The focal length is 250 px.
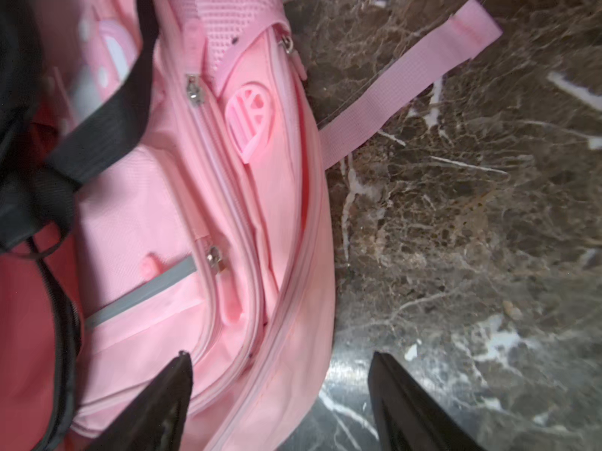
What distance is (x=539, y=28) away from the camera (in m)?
0.150

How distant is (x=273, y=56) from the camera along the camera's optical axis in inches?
5.34

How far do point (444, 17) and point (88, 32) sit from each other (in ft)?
0.755

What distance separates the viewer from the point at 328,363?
0.166 m

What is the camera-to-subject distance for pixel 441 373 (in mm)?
169

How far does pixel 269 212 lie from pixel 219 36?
99 mm

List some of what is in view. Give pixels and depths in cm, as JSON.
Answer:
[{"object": "loose pink strap", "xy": [410, 78], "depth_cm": 16.1}, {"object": "pink backpack", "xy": [163, 219], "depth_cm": 16.0}]

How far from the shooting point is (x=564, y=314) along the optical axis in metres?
0.154

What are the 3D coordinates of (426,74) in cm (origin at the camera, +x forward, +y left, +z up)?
(16.0, -7.5, 8.6)

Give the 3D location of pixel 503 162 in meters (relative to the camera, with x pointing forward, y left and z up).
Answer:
(0.157, -0.116, 0.034)

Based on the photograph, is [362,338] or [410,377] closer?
[410,377]

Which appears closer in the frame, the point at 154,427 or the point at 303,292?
the point at 154,427

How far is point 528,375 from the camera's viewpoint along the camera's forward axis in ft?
0.521

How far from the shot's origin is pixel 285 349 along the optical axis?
0.129 meters

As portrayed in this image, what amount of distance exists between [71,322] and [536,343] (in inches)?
11.79

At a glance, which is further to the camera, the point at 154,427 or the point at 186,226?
the point at 186,226

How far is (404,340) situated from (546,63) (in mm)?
169

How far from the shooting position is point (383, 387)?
0.087m
